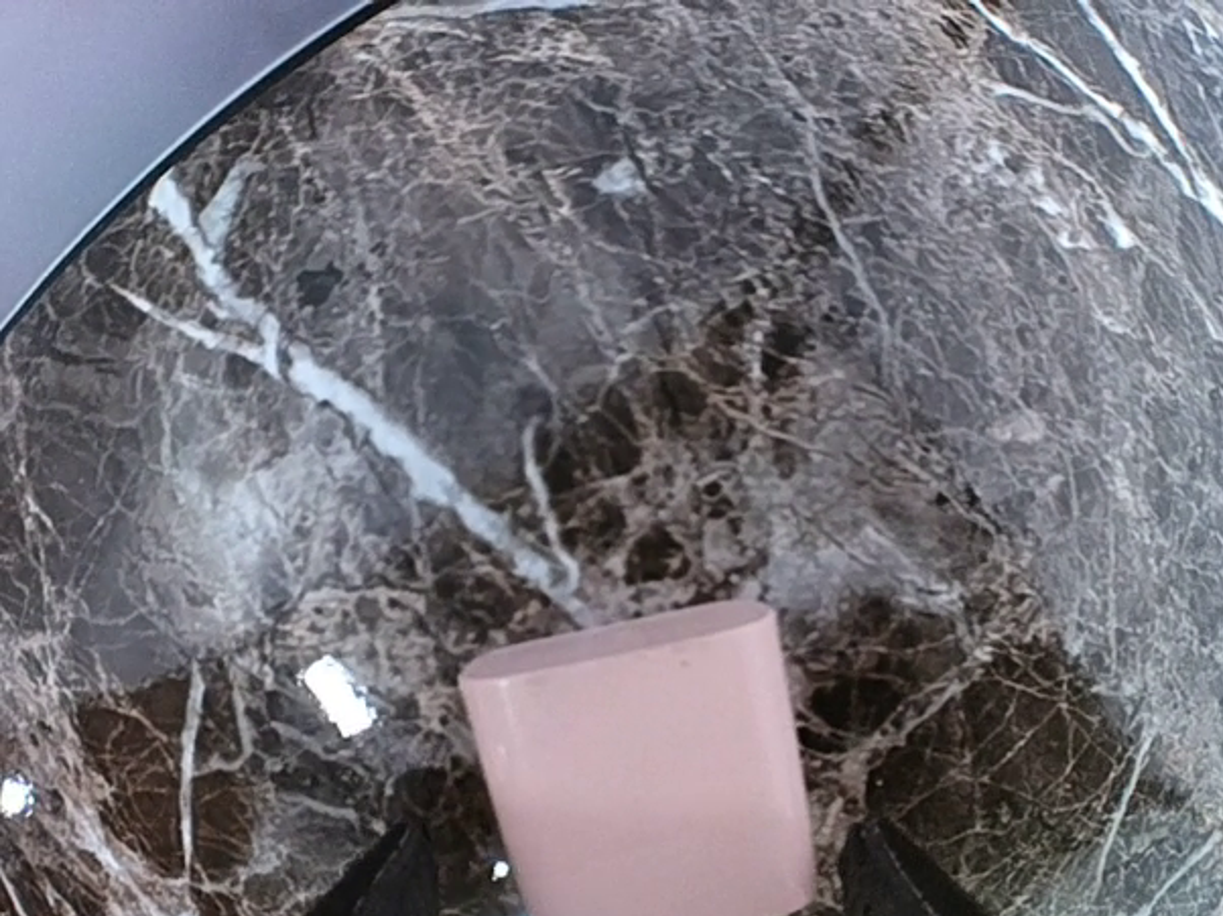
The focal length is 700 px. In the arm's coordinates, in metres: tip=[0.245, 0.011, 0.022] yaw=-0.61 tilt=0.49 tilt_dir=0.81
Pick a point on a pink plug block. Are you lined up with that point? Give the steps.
Pink plug block: at (642, 780)
Where the gripper would land: (650, 859)
Offset right in the image ≈ -0.001 m
Offset up in the image ≈ 0.017 m
Image right, in the arm's axes = (cos(yaw), sin(yaw)) = (cos(-0.61), sin(-0.61)) = (0.820, -0.573)
Image up, in the arm's axes = (-sin(yaw), cos(yaw)) = (0.573, 0.820)
Move = offset right × image right + offset up × image up = -0.001 × (0.820, -0.573) + 0.017 × (0.573, 0.820) = (0.009, 0.015) m
Goal = tip + move = (0.245, 0.011) + (0.009, 0.015) = (0.254, 0.026) m
Length of the move = √(0.009² + 0.015²) = 0.017 m
Lined up (within 0.02 m)? 0.017 < 0.02, so yes
